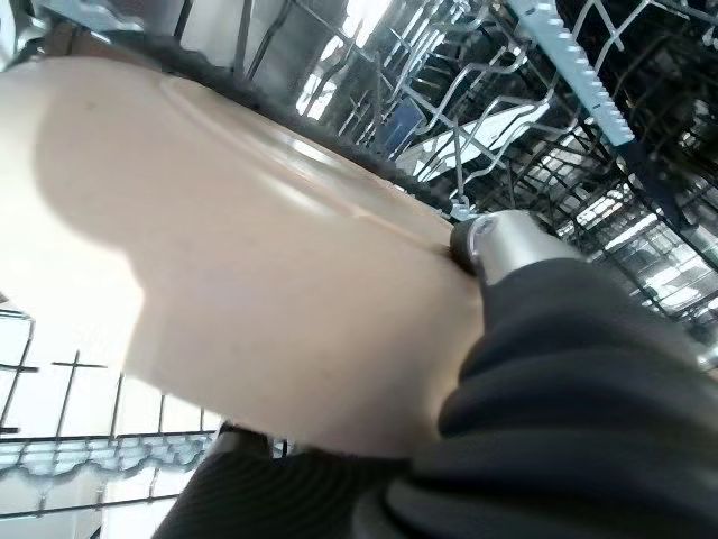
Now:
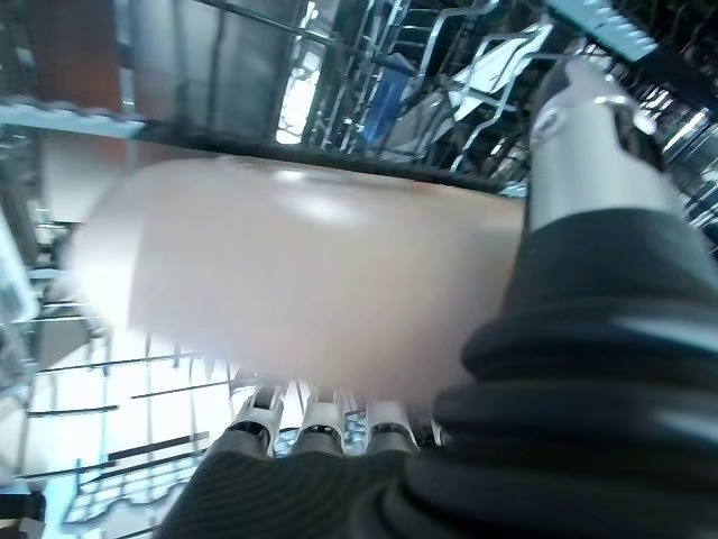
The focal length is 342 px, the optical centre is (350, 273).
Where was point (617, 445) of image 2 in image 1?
on the gripper
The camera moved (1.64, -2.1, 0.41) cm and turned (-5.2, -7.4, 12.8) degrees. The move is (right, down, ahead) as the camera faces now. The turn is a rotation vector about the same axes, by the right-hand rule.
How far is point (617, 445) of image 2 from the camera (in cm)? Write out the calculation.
Same point in image 1: it moves with the camera, so can't triangulate
Depth by eye ≈ 4.2 cm
